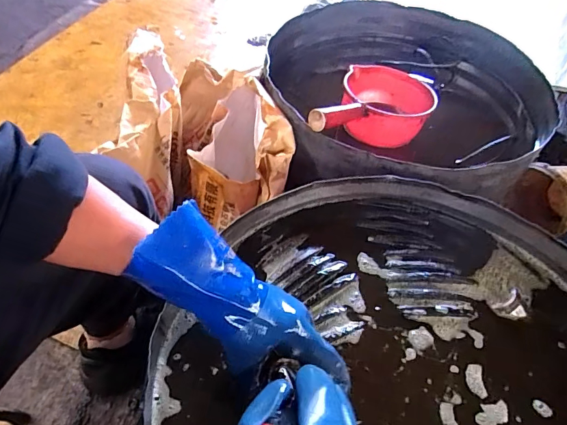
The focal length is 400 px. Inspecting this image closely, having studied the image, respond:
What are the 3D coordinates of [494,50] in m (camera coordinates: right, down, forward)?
(0.429, -0.330, 0.823)

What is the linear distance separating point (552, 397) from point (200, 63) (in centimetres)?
79.9

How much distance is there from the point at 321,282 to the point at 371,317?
0.235ft

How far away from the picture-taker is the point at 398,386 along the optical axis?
0.436 metres

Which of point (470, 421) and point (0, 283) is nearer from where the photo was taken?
point (0, 283)

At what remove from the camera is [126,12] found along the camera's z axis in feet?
4.812

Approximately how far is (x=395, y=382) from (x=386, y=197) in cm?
25.2

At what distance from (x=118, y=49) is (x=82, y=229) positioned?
1.202 meters

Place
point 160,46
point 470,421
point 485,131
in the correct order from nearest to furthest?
1. point 470,421
2. point 160,46
3. point 485,131

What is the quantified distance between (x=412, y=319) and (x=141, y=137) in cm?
50.9

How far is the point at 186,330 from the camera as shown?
1.524ft

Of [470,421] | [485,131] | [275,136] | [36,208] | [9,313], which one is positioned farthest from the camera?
[485,131]

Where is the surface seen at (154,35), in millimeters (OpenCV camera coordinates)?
(-266, -365, 817)

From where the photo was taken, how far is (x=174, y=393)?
422 mm

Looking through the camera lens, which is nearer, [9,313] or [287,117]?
[9,313]

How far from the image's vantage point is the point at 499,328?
18.95 inches

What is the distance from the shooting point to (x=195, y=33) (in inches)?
54.90

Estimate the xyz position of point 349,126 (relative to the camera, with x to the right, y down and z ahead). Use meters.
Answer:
(0.111, -0.145, 0.676)

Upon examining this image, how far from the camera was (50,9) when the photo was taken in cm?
149.4

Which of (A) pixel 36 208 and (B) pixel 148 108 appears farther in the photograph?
(B) pixel 148 108

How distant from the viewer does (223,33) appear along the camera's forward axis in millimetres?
1386

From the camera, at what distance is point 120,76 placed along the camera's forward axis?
121.2 cm

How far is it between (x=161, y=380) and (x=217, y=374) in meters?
0.060
